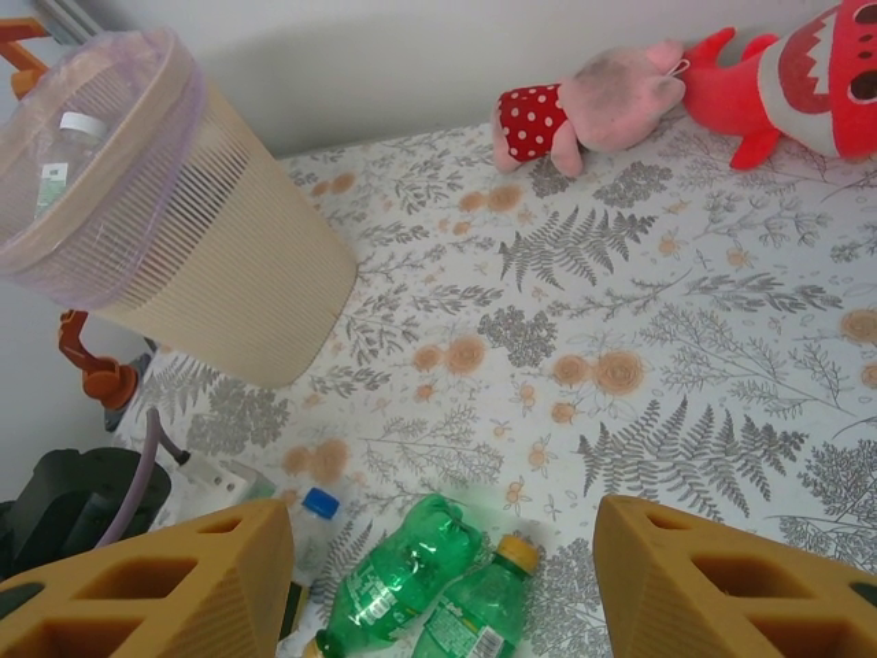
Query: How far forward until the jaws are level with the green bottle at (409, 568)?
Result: 207 mm
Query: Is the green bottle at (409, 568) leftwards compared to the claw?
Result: Yes
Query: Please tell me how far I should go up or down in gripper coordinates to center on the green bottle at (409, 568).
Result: Down: 261 mm
